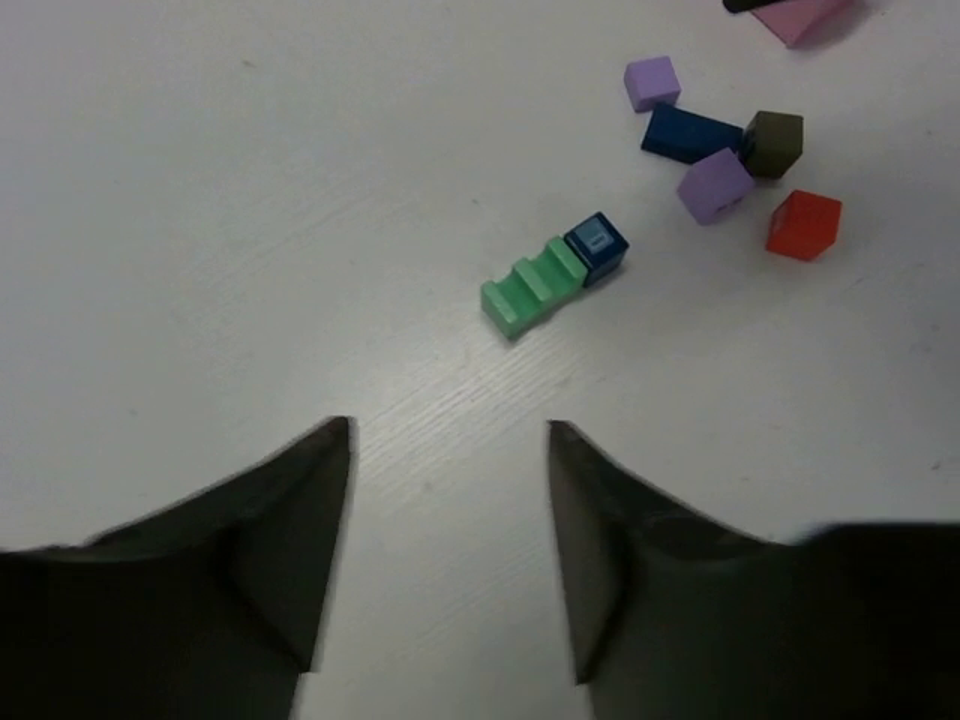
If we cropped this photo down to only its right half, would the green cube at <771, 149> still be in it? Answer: Yes.
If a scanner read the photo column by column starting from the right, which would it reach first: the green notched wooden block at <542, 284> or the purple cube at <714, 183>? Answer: The purple cube.
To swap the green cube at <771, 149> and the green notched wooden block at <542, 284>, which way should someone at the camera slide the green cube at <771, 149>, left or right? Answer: Left.
